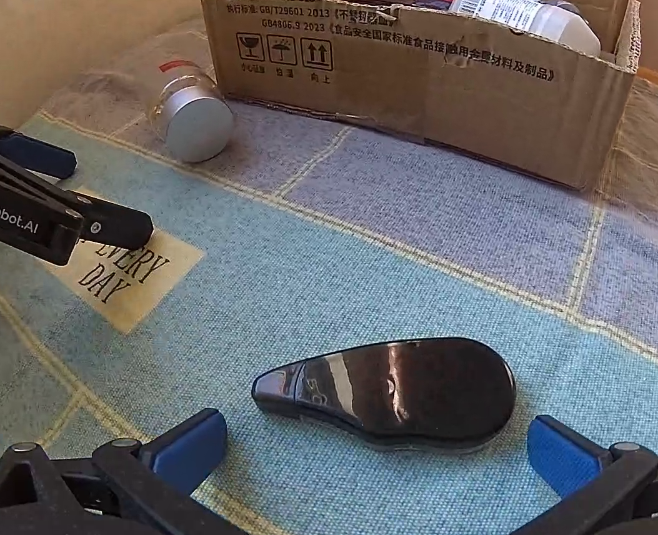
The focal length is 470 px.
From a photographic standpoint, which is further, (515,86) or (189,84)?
(189,84)

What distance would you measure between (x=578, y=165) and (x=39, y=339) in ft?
0.887

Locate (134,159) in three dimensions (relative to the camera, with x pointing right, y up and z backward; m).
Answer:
(-0.123, 0.069, -0.270)

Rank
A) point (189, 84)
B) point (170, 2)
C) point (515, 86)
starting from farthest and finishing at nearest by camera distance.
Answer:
point (170, 2) → point (189, 84) → point (515, 86)

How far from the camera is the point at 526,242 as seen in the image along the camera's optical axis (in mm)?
200

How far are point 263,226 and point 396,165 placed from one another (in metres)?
0.079

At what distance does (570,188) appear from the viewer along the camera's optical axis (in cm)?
22.3

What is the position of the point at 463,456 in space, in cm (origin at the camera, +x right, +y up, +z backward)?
(4.3, -6.1, -13.8)

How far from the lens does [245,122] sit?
279 mm

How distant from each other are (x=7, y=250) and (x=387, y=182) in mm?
222

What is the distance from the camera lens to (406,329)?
0.174 m

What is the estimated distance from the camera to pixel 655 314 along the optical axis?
16.8 cm

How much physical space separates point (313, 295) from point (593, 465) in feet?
0.415

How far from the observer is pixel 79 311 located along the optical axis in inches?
7.54

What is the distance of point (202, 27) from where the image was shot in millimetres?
402

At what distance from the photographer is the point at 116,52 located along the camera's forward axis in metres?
0.412

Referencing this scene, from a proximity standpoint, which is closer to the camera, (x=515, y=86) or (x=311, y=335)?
(x=311, y=335)

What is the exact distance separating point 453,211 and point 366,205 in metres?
0.042

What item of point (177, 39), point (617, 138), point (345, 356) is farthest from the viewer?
point (177, 39)

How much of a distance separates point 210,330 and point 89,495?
104 mm

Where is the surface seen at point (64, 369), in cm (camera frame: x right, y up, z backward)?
(-11.3, -4.0, -17.1)

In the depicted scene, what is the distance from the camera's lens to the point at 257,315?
183 millimetres
